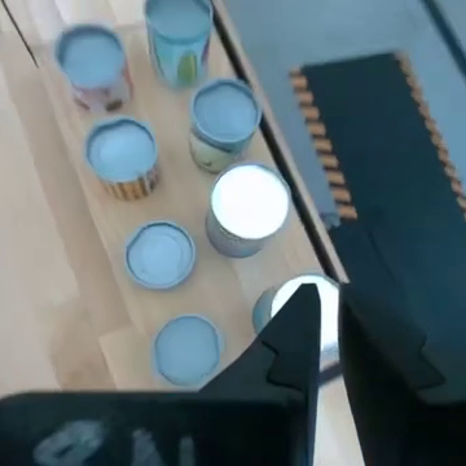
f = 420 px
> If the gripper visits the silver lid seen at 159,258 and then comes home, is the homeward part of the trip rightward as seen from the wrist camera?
Yes
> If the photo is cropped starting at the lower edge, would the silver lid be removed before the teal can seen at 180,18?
Yes
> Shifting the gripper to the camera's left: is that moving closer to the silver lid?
Yes
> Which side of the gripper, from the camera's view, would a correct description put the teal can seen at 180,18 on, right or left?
Left
